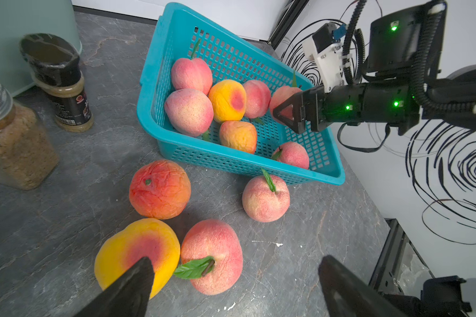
If a cloth is pulled across the picture starting from the left edge, which gets covered first: the pink leafed peach at (x=212, y=252) or the yellow peach at (x=136, y=249)? the yellow peach
A guess about which side of the yellow peach at (x=136, y=249) the pink leafed peach at (x=212, y=252) is on turned out incorrect. Which side was guessed, left or right? left
